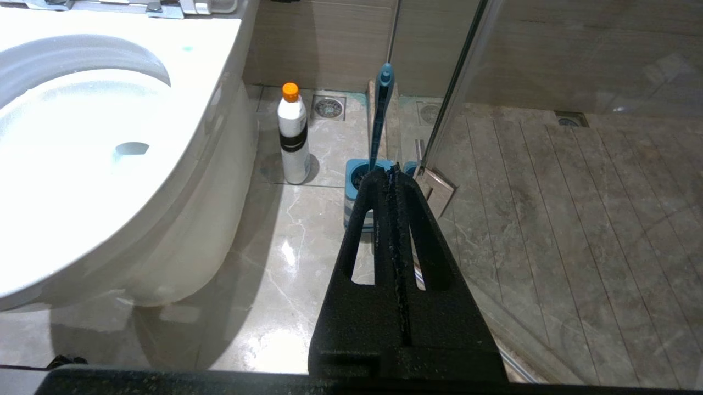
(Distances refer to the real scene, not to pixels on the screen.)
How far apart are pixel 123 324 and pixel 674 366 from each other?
1.019 meters

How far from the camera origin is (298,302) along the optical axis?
69.1cm

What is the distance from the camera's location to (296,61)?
0.929 metres

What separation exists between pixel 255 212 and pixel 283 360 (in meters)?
0.321

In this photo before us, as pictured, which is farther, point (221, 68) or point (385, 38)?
point (385, 38)

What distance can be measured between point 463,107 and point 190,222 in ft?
1.548

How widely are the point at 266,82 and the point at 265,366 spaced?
0.728 meters

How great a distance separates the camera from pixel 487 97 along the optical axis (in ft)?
1.270

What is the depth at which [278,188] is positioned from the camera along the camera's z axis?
0.833 meters

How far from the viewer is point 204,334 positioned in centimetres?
65.8

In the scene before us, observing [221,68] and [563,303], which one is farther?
[563,303]

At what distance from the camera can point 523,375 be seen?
60.4 centimetres

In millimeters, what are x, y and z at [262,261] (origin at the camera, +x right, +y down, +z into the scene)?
(-190, 135, 735)

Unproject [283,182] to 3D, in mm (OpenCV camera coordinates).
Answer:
(-168, -35, 844)

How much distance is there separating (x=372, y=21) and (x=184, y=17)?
43.4 cm

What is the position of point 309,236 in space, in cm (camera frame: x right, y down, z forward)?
(-9.6, 8.5, 76.8)

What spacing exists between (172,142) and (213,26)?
24.4 centimetres

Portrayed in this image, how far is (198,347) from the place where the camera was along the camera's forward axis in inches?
25.48

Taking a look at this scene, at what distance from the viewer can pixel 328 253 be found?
747 mm

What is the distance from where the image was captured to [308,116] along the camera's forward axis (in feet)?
3.101

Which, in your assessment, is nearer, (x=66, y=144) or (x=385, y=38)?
(x=66, y=144)
